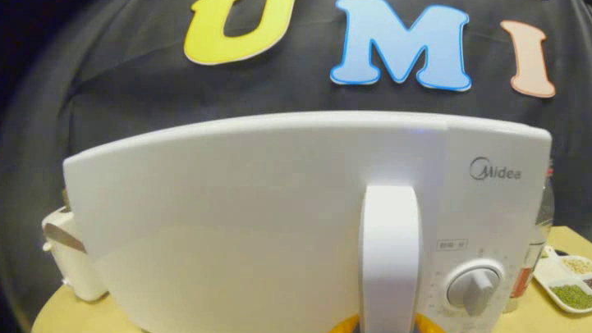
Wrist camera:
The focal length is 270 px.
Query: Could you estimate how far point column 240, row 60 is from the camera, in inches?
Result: 25.4 in.
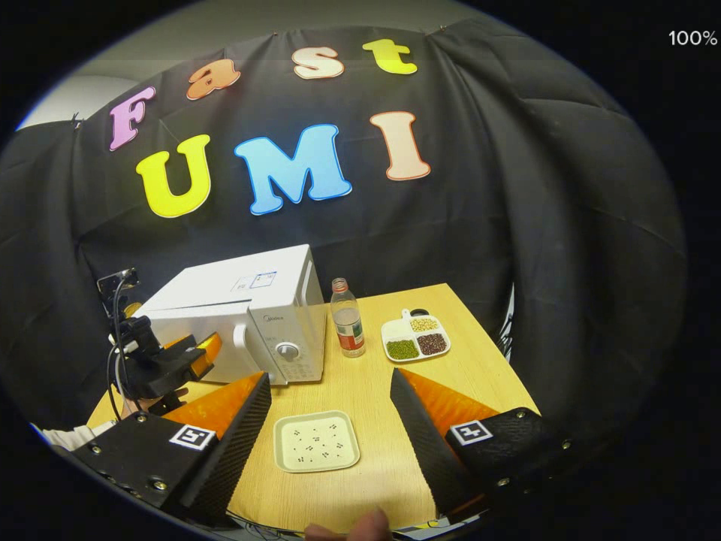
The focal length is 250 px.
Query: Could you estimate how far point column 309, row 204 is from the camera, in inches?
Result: 28.9 in.
